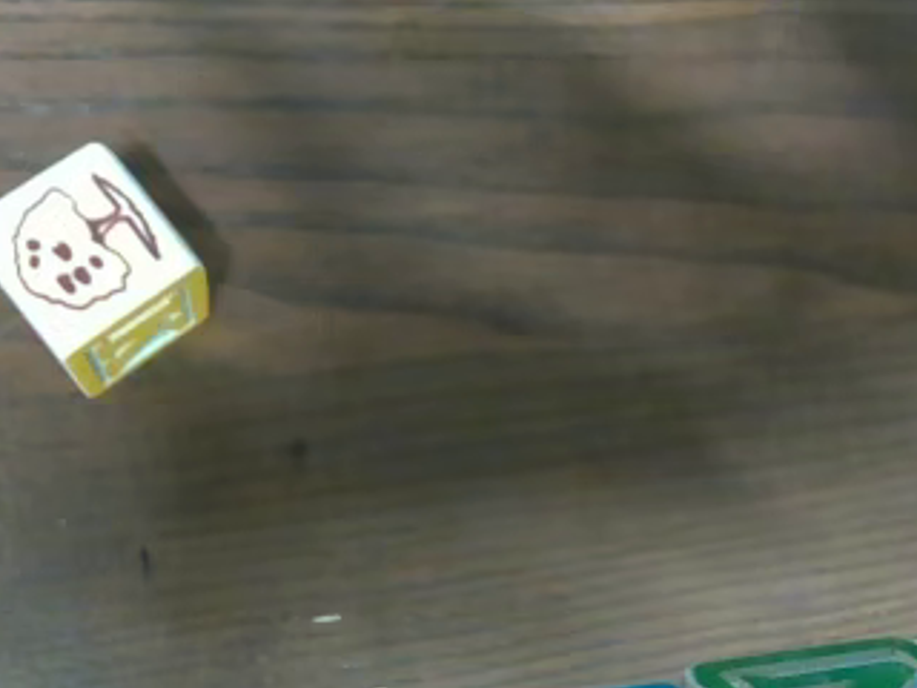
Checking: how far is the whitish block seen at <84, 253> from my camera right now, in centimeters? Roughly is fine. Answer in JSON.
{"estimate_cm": 16}

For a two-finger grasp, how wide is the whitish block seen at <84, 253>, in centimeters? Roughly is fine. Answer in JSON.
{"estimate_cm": 3}

